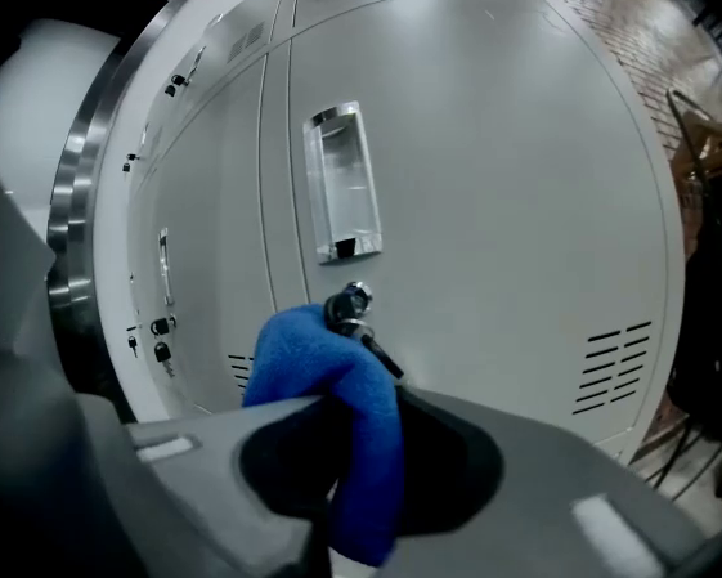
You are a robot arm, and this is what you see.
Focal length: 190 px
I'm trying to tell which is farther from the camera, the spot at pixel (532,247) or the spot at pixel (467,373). The spot at pixel (467,373)
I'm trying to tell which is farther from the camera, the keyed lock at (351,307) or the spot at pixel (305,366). The keyed lock at (351,307)
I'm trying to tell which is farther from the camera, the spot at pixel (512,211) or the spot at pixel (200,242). The spot at pixel (200,242)
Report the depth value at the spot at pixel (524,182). 7.9 cm
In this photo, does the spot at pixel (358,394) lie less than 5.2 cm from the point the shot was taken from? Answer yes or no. No
